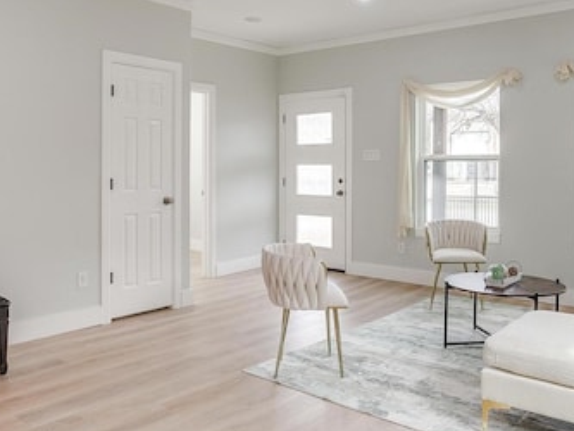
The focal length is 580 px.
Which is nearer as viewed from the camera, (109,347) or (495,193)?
(109,347)

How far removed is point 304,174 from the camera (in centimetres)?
723

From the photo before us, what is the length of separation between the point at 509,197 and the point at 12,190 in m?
4.37

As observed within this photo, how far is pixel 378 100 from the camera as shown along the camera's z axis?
21.2 feet

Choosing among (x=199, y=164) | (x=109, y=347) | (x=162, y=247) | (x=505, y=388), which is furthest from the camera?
(x=199, y=164)

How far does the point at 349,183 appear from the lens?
6782 mm

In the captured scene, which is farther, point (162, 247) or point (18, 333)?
point (162, 247)

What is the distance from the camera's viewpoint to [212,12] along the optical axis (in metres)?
5.53

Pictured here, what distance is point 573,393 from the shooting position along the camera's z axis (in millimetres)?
2552

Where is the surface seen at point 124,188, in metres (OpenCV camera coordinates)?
(-1.36, -0.23, 4.79)

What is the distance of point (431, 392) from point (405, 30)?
4151 mm

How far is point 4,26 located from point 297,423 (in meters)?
3.26

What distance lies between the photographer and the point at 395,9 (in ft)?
17.8

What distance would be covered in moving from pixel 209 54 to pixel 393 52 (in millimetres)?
2065

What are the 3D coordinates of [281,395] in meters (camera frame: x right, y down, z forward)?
(-0.03, 1.00, 3.28)

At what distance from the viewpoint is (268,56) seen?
283 inches

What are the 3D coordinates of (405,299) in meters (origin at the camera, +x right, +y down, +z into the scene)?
(1.13, 0.79, 5.57)

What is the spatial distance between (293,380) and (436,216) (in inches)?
131

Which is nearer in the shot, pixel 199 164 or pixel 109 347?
pixel 109 347

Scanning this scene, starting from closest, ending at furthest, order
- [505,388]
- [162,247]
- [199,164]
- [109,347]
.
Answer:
1. [505,388]
2. [109,347]
3. [162,247]
4. [199,164]

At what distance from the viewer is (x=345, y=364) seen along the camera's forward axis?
12.3 feet

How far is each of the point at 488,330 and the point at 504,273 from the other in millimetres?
786

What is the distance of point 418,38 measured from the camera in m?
6.11
